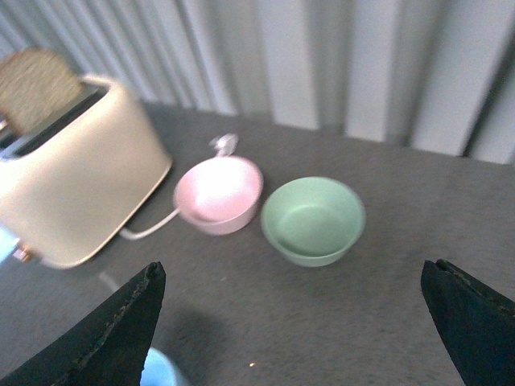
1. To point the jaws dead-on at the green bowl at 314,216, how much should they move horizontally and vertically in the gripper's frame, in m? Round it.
0.07 right / 0.17 down
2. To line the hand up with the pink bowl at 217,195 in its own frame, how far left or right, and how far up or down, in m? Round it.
0.07 left / 0.16 down
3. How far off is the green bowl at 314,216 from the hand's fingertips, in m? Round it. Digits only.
0.33
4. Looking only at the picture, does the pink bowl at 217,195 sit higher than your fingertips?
yes
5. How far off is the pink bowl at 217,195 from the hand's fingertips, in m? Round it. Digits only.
0.38
